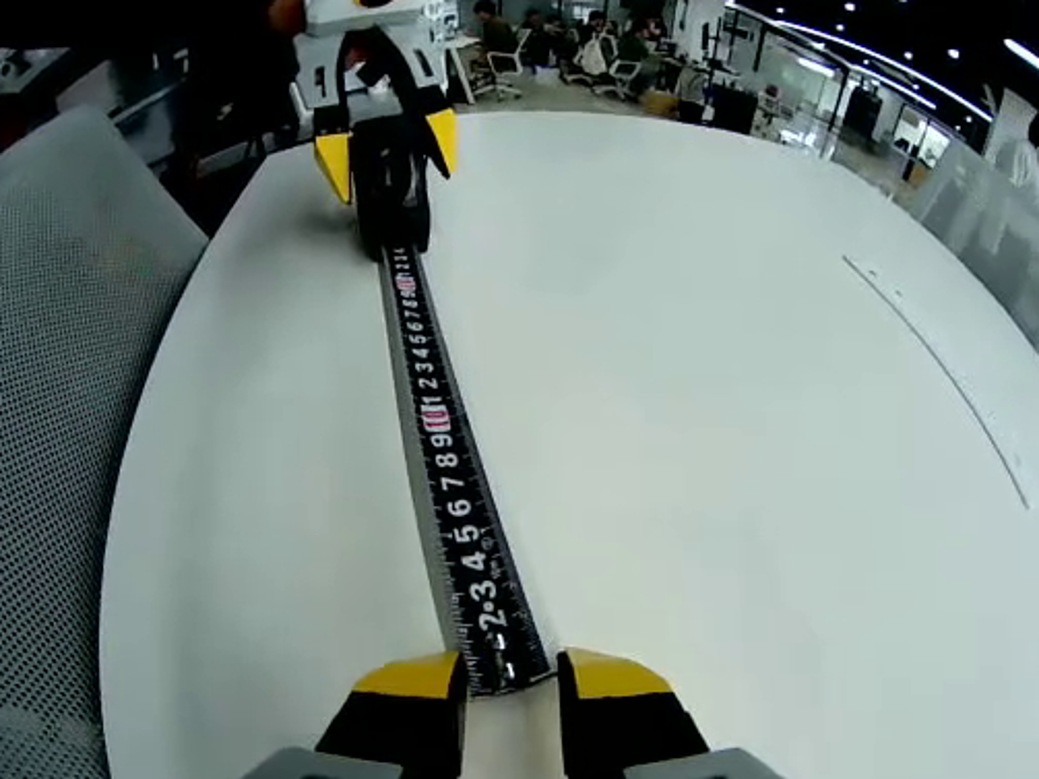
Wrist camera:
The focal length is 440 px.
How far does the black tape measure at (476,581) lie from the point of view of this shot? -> Approximately 5.3 inches.
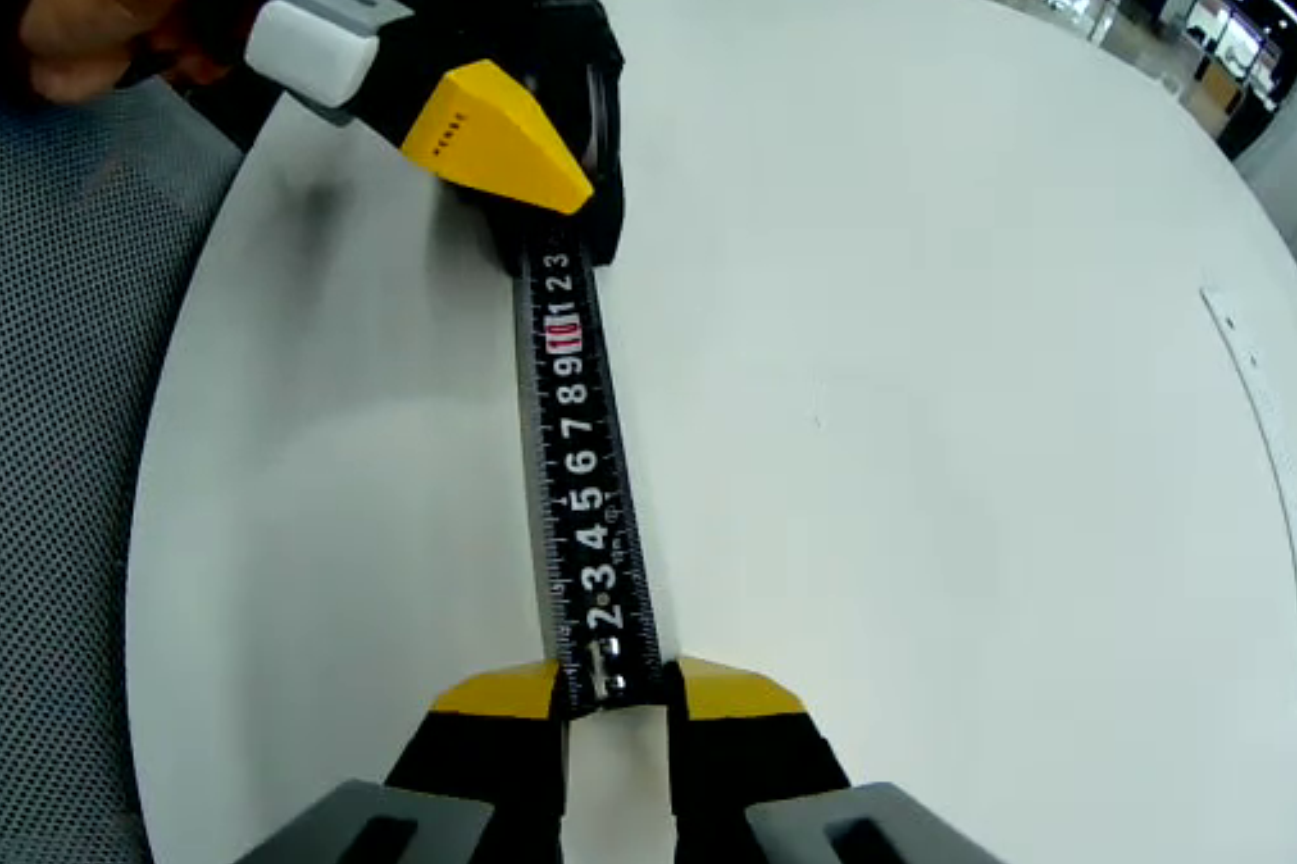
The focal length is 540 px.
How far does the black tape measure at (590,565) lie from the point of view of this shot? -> Approximately 4.6 inches.
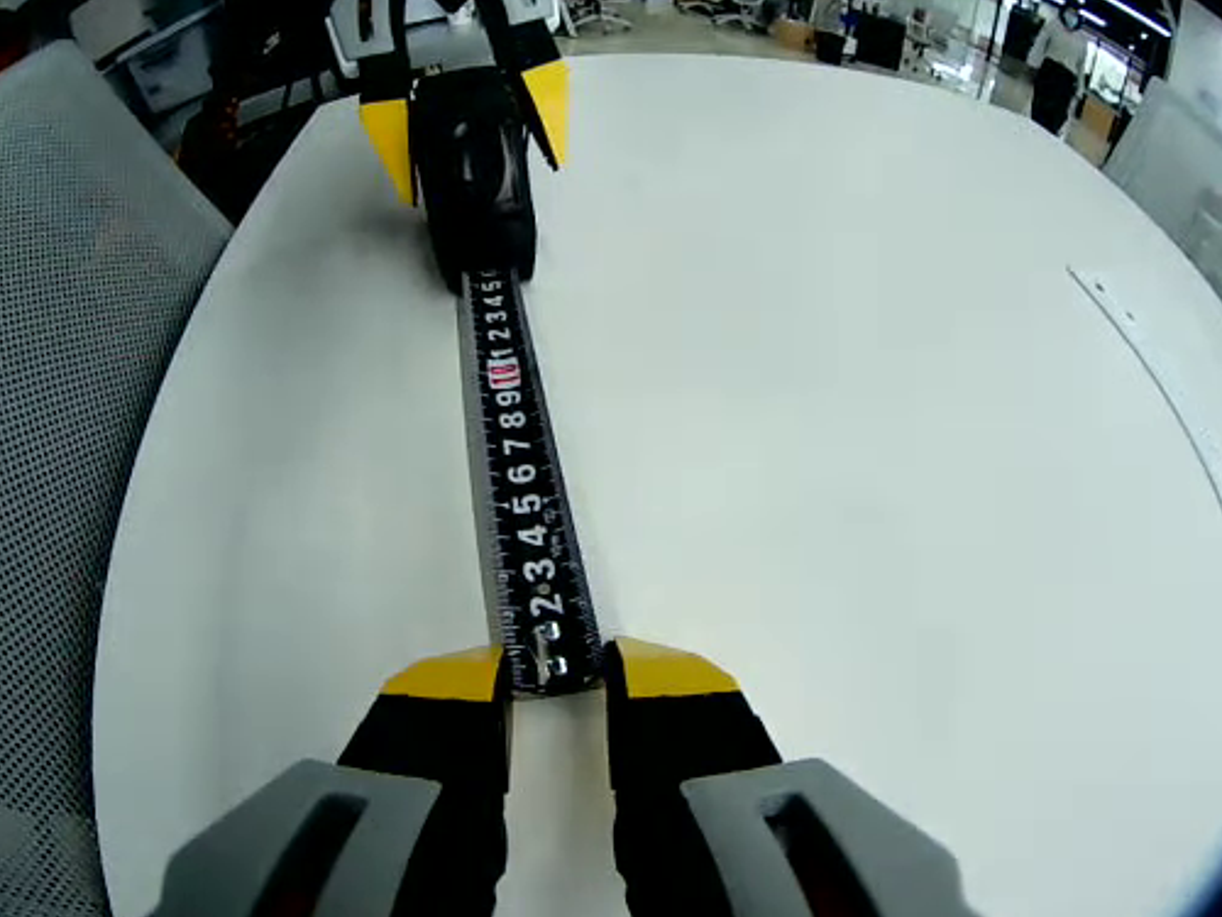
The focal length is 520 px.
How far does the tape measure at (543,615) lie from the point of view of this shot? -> Approximately 4.7 inches.
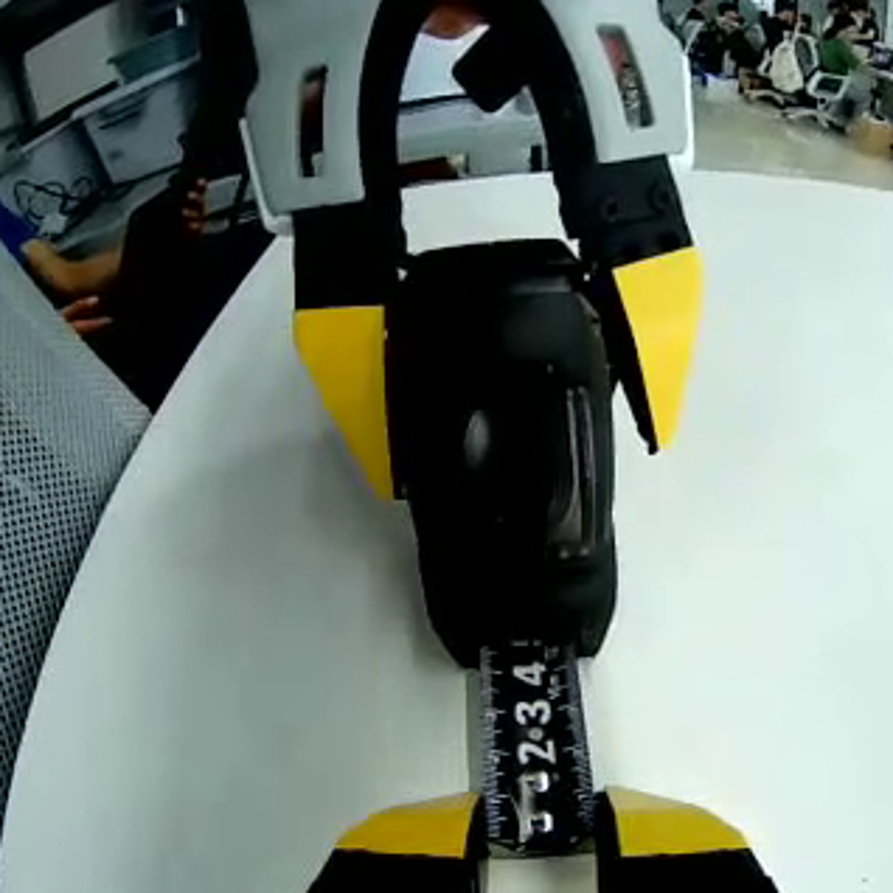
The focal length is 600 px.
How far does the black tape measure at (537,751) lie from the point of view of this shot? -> Approximately 4.7 inches.
